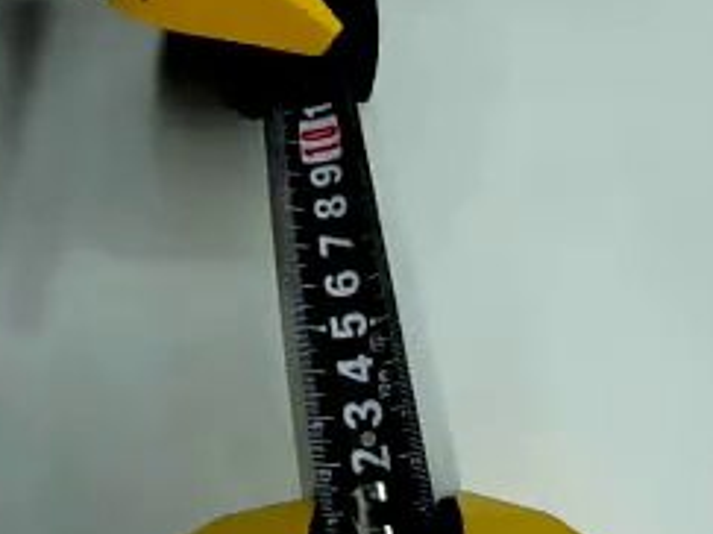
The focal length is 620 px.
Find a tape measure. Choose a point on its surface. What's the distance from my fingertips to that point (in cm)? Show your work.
Where the fingertips would meet: at (403, 473), depth ≈ 12.5 cm
Tape measure: at (374, 503), depth ≈ 10.5 cm
Ahead = object depth − fingertip depth = 10.5 − 12.5 = -2.0 cm
Right of the fingertips ≈ -0.6 cm
Down from the fingertips ≈ -0.3 cm
Straight-line distance = √(ahead² + right² + down²) = √((-2.0)² + (-0.6)² + (-0.3)²) = 2.1 cm
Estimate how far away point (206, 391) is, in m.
0.140
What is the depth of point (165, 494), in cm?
12.9
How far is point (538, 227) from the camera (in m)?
0.156
